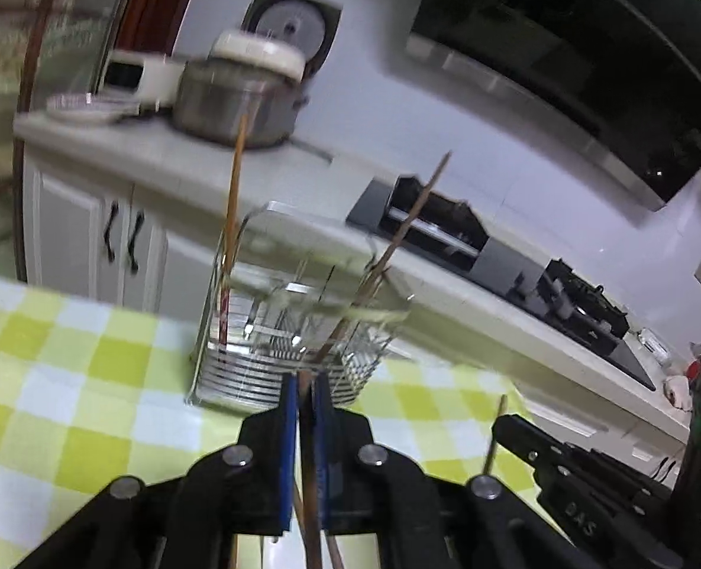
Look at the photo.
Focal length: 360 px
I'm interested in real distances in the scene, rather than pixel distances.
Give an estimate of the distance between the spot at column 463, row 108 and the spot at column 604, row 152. 42.9 centimeters
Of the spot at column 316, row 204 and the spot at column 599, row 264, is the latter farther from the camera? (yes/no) Yes
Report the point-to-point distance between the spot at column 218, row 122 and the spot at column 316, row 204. 30.1 centimeters
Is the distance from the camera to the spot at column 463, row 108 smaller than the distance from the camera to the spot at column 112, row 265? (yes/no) No
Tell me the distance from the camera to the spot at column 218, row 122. 65.9 centimeters
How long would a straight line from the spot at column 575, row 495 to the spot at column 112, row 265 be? 77.1 centimeters
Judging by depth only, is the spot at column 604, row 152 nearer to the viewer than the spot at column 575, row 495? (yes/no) No
